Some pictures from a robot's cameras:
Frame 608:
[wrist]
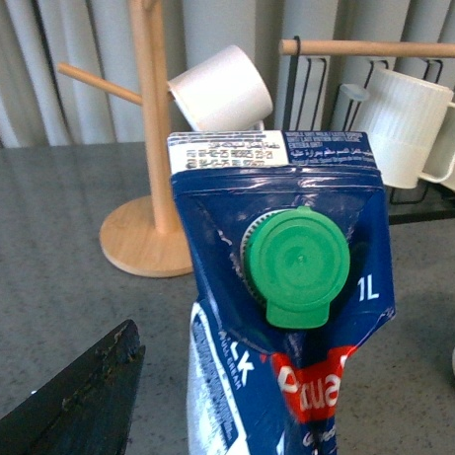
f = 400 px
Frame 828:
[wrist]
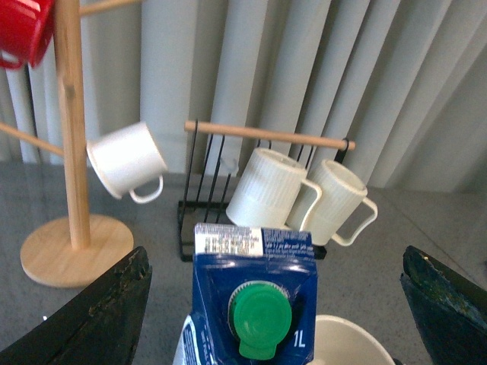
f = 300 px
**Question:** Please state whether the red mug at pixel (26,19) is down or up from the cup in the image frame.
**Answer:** Up.

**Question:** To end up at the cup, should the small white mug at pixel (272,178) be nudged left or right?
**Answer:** Left.

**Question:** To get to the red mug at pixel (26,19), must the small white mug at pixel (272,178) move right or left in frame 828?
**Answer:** Left.

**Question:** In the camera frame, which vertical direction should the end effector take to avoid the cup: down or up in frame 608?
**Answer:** Down.

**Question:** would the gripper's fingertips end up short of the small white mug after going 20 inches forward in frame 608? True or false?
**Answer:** False.

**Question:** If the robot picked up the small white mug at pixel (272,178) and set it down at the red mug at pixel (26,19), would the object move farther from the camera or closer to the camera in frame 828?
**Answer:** Closer.

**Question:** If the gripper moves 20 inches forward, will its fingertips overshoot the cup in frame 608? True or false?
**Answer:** True.

